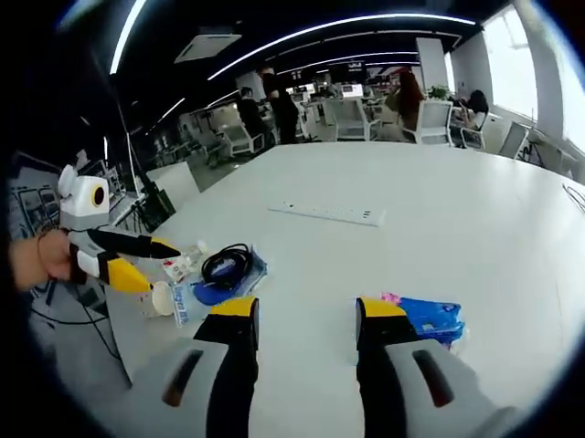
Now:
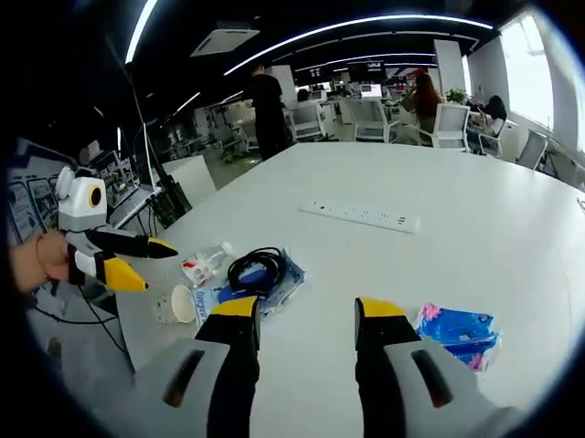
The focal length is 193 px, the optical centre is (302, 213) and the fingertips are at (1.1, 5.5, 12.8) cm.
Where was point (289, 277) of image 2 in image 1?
[255, 270]
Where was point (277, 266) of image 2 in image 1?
[245, 261]
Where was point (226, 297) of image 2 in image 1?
[200, 291]
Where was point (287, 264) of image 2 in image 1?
[253, 258]
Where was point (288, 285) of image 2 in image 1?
[253, 277]
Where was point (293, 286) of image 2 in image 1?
[257, 277]
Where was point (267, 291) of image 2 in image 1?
[234, 283]
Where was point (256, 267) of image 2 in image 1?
[227, 263]
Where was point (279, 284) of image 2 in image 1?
[246, 277]
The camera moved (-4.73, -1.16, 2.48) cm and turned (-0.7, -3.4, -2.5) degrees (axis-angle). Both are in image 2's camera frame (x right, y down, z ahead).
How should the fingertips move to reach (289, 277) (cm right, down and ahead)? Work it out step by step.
Match in image 1: (255, 270)
Lens distortion: too large to triangulate
Depth by eye ≈ 30.7 cm
Right of the camera ≈ -2.1 cm
Down from the camera ≈ 10.7 cm
Offset = (right, down, depth) − fingertips = (-2.1, 10.7, 30.7) − (1.1, 5.5, 12.8) = (-3.2, 5.2, 17.9) cm
Between the fingers? no
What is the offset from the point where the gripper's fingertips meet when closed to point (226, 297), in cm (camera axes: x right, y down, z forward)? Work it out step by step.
Match in image 1: (200, 291)
Lens distortion: too large to triangulate
Depth by eye ≈ 30.3 cm
Right of the camera ≈ -13.7 cm
Down from the camera ≈ 15.0 cm
Offset = (right, down, depth) − fingertips = (-13.7, 15.0, 30.3) − (1.1, 5.5, 12.8) = (-14.8, 9.5, 17.5) cm
Between the fingers? no
